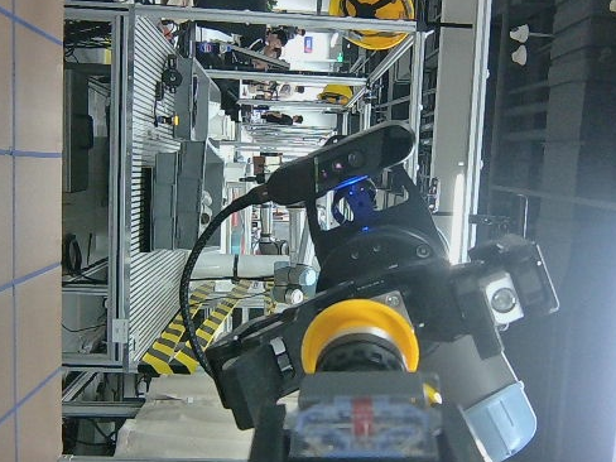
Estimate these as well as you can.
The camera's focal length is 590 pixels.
1. How far is the cap at pixel [359, 332] located from pixel [437, 417] in inches? Roughly is fine. Return JSON.
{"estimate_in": 2}
2. Next: pixel [375, 234] or the cap at pixel [359, 332], which is closer to the camera? Return JSON.
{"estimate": "cap at pixel [359, 332]"}
3. How far from pixel [327, 20] is pixel [340, 306] in inches? Roughly is fine. Return JSON.
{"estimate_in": 66}
